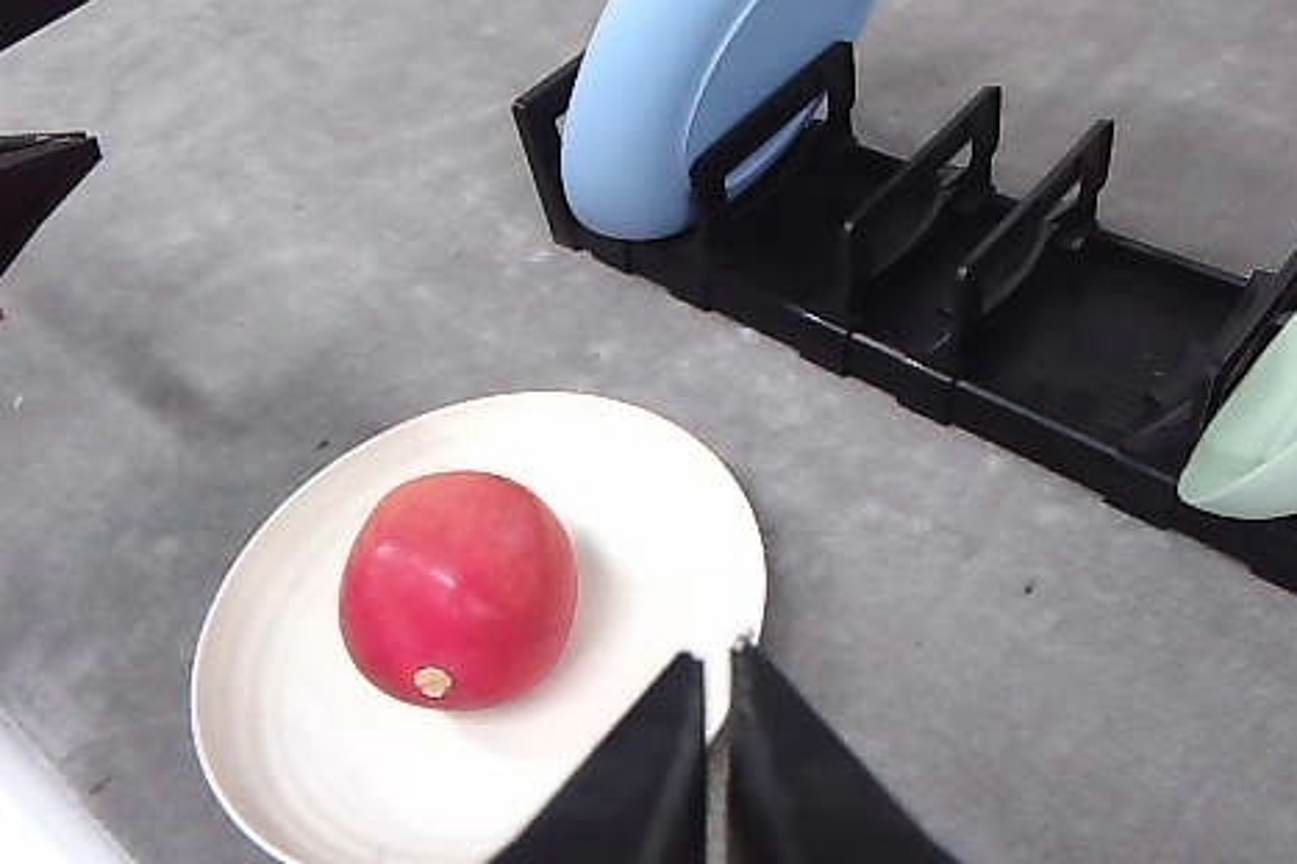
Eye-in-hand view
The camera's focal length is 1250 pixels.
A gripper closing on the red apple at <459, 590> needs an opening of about 76 mm.
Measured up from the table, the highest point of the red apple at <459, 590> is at 79 mm.
